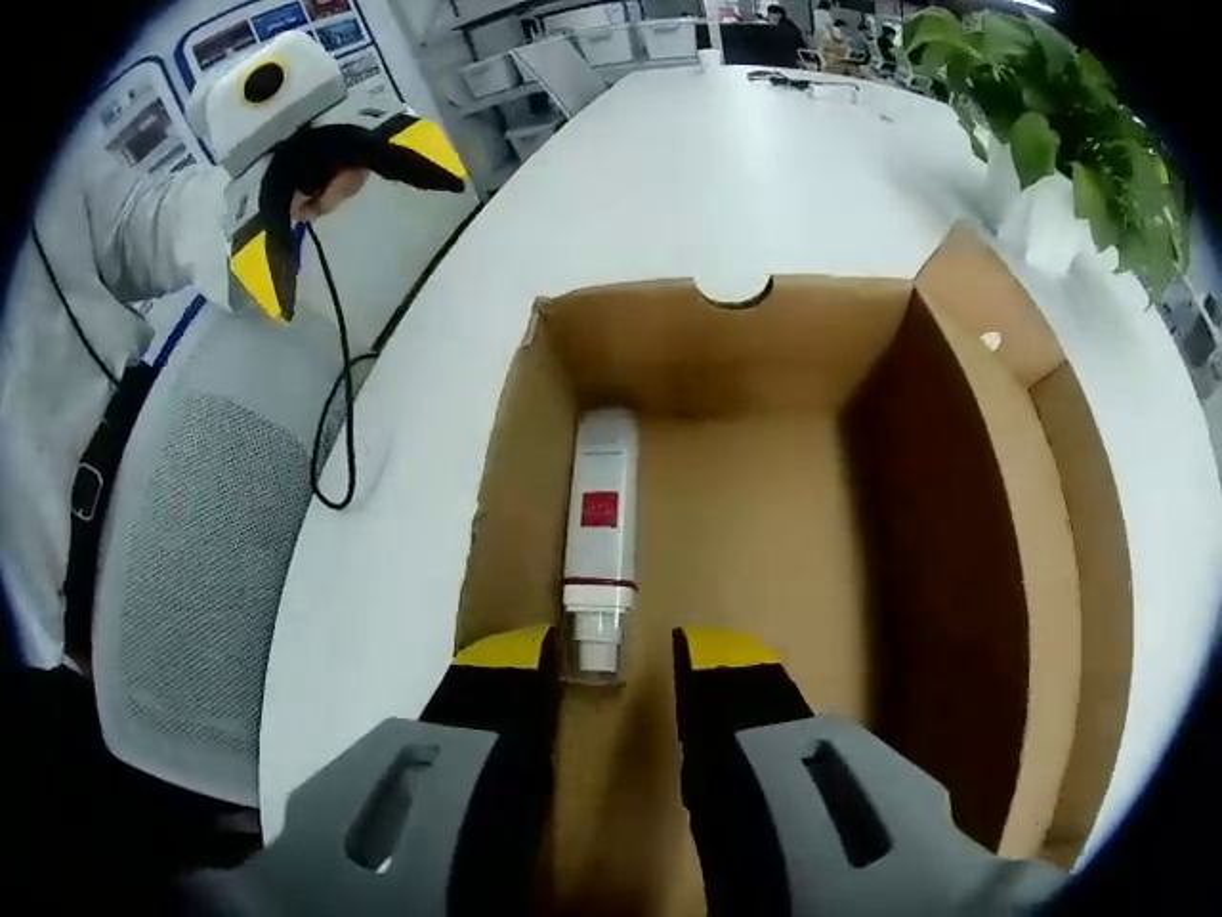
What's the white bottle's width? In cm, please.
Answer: Approximately 2.7 cm.
